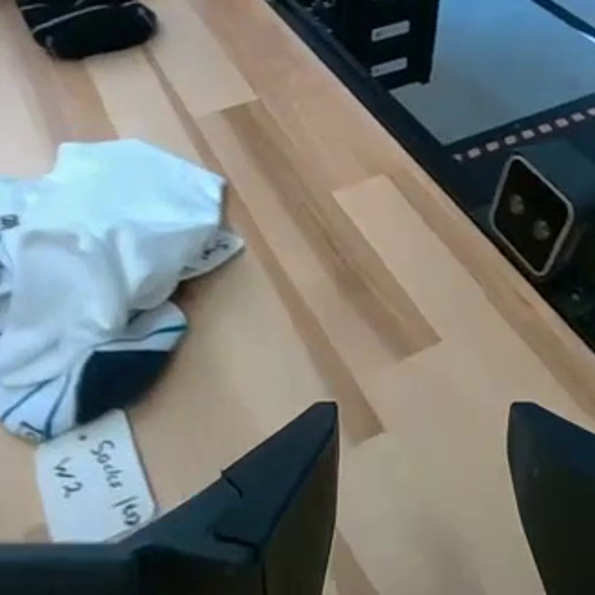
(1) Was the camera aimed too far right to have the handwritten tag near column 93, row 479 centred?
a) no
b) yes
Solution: b)
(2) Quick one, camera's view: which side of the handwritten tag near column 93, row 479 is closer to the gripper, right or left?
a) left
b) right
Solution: b)
